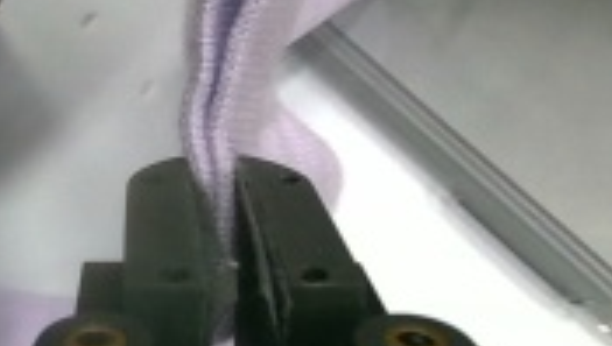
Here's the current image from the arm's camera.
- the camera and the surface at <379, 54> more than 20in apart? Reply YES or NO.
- NO.
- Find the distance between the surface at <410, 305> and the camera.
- The camera is 18.1cm from the surface at <410, 305>.
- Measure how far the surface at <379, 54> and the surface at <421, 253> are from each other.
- Estimated: 5.8cm.
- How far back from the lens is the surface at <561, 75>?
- The camera is 24.6cm from the surface at <561, 75>.
